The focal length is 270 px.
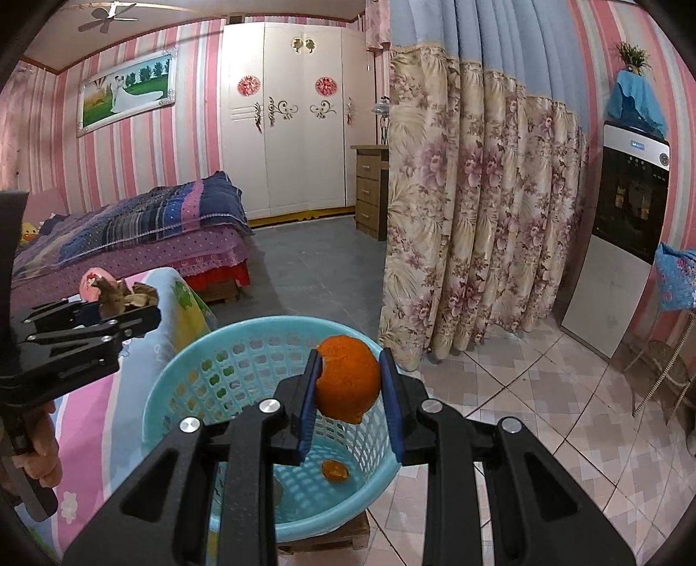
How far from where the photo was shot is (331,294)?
1.369 metres

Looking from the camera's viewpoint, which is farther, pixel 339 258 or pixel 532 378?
pixel 339 258

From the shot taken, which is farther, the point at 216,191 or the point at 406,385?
the point at 216,191

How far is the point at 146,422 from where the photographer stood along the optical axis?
0.164 metres

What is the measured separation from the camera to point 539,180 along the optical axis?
2.200ft

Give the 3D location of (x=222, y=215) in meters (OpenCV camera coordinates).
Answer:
(-0.535, -0.297, 1.017)

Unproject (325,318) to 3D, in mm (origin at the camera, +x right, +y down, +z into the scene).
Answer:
(-107, 143, 1186)

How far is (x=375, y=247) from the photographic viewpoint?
1941 millimetres

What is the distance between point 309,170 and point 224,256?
170.1 centimetres

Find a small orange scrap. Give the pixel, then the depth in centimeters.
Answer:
(334, 470), 33.2 centimeters

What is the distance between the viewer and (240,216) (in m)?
1.111

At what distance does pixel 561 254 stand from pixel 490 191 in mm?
498

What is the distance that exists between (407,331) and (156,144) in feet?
10.251

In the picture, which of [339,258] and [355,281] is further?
[339,258]

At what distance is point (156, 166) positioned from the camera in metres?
2.184

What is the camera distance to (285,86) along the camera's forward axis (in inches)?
77.03

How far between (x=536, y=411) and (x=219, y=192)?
1639 mm

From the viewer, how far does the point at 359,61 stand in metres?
2.093
